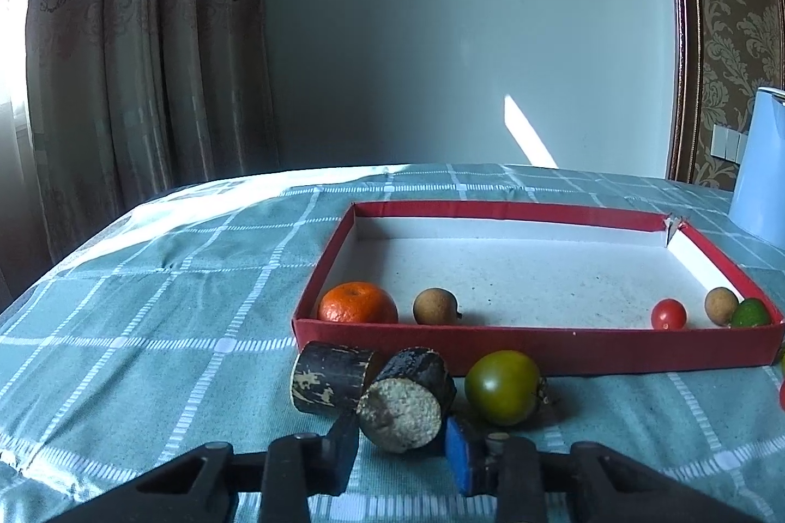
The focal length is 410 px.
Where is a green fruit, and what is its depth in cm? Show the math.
Pixel: (501, 386)
Edge pixels: (478, 413), (532, 360)
Span in pixels = √((532 - 478)² + (413 - 360)²) = 76 px
Physical span ≈ 3.3 cm
Distance = focal length · physical span / span in pixels = 410 · 3.3 / 76 = 17.8 cm
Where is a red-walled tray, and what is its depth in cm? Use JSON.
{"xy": [565, 285], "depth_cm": 28.3}
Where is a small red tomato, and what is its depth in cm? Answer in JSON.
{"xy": [667, 315], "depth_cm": 21.7}
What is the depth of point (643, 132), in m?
0.910
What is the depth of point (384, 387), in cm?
13.8
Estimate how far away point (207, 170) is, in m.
0.905
